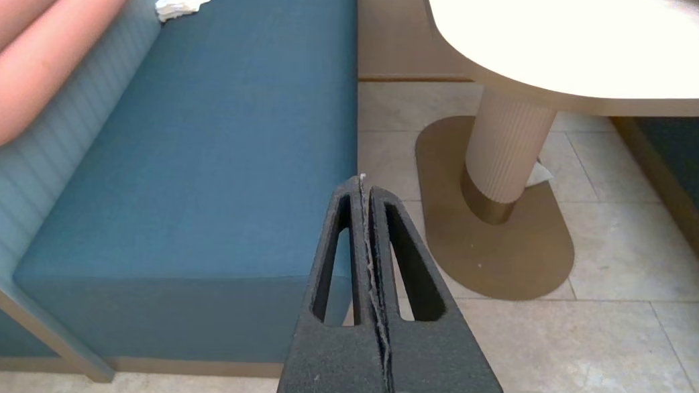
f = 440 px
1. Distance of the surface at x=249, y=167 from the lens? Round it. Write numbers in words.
seventy-two centimetres
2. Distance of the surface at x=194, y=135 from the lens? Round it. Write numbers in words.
seventy-nine centimetres
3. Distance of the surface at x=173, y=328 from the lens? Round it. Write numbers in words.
sixty-eight centimetres
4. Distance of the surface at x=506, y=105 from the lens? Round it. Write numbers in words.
one hundred four centimetres
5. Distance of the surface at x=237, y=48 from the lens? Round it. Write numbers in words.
one hundred one centimetres
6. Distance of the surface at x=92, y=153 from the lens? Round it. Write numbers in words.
seventy-six centimetres
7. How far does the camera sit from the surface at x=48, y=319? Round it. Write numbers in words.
sixty-three centimetres
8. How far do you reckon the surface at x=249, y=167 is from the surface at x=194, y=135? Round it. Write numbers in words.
fifteen centimetres
